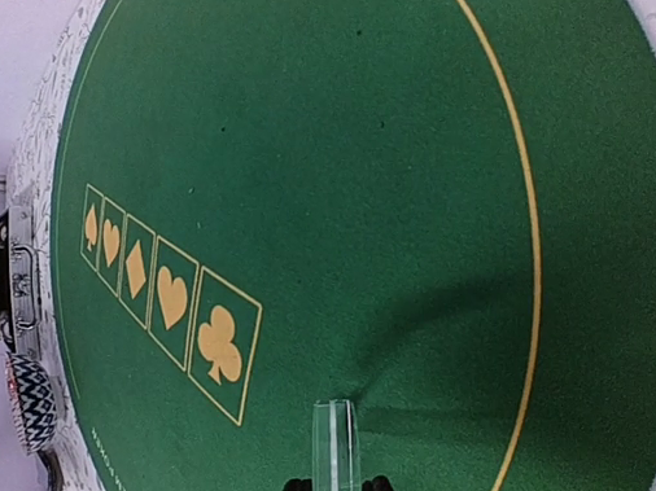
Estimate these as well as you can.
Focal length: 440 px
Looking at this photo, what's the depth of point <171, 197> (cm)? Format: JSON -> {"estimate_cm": 20.3}
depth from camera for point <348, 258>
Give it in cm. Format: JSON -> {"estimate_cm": 13.0}
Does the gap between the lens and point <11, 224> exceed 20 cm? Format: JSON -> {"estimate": true}
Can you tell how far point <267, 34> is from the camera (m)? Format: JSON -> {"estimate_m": 0.155}
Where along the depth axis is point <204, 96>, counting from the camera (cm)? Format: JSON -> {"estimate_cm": 18.4}
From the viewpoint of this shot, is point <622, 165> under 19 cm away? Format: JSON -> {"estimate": true}
